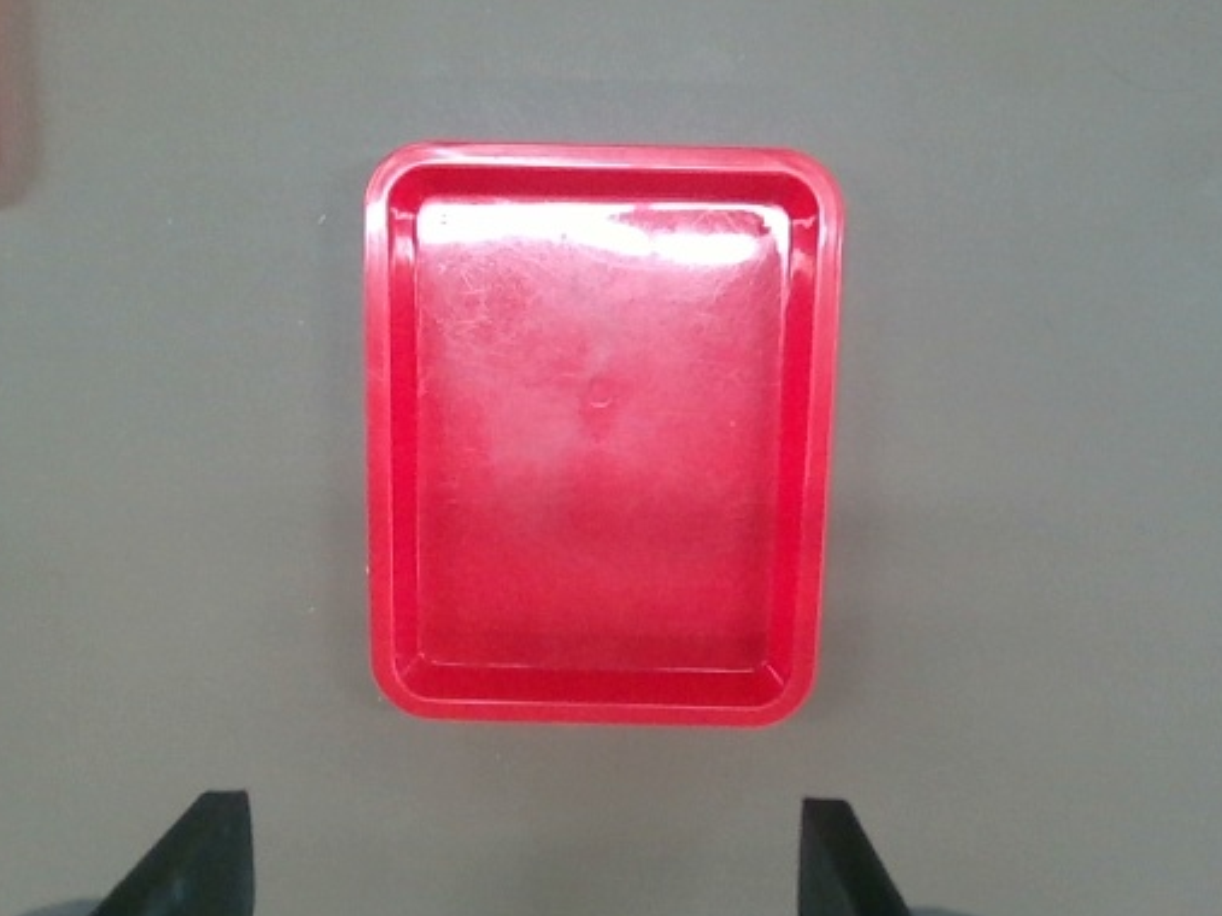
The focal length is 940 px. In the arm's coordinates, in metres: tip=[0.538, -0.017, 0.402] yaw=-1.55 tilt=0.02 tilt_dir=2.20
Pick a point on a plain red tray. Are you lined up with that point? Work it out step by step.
Plain red tray: pixel (603, 439)
Going straight down, the gripper lands at: (584, 491)
Gap right in the picture ≈ 0.012 m
Gap up in the picture ≈ 0.031 m
Picture right, in the arm's axes = (cos(yaw), sin(yaw)) = (cos(-1.55), sin(-1.55)) = (0.021, -1.000)
Picture up, in the arm's axes = (-sin(yaw), cos(yaw)) = (1.000, 0.021)
Move = gap right · picture right + gap up · picture up = 0.012 · (0.021, -1.000) + 0.031 · (1.000, 0.021) = (0.031, -0.011) m
Goal = tip + move = (0.538, -0.017) + (0.031, -0.011) = (0.569, -0.028) m
Length of the move = √(0.031² + (-0.011)²) = 0.033 m
Lined up (within 0.02 m)? 0.033 ≥ 0.02, so no
